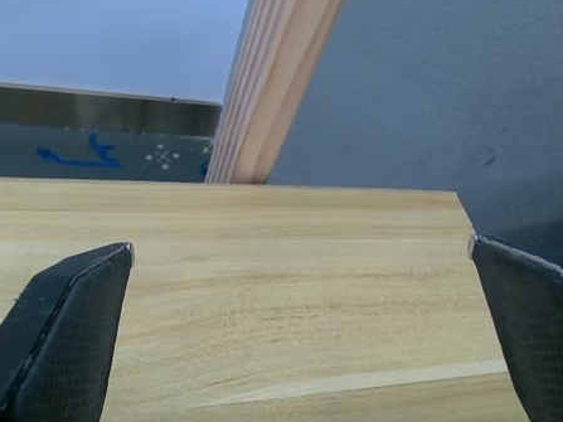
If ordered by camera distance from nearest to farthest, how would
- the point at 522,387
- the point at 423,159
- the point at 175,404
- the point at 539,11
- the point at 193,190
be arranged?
the point at 522,387 → the point at 175,404 → the point at 193,190 → the point at 539,11 → the point at 423,159

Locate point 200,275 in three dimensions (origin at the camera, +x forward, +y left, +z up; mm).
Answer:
(198, 32, -26)

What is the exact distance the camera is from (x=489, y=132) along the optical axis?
596 mm

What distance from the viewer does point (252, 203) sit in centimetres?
23.2

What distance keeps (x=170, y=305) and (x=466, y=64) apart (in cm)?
41.4

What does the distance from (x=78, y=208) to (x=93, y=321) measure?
5.25 inches

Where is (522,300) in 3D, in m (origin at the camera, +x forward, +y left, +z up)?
(0.089, -0.042, -0.016)

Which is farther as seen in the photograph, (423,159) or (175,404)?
(423,159)

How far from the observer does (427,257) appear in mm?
239

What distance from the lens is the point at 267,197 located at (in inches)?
9.34

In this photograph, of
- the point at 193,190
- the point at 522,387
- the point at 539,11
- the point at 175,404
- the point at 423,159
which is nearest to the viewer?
the point at 522,387

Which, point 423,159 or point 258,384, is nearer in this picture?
point 258,384

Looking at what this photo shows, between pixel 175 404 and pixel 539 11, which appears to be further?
pixel 539 11

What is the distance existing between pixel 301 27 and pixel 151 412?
6.03 inches

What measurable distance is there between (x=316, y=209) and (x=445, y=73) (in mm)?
318

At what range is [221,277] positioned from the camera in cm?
19.9

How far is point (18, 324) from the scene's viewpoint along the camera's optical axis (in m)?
0.067

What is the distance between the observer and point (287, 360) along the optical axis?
18.5 cm

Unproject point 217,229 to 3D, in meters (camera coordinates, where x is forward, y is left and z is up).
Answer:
(0.215, 0.028, -0.008)

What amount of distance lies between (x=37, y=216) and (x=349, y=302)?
0.133 metres

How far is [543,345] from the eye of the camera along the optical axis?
8.2 cm

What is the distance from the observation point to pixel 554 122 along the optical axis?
2.009ft
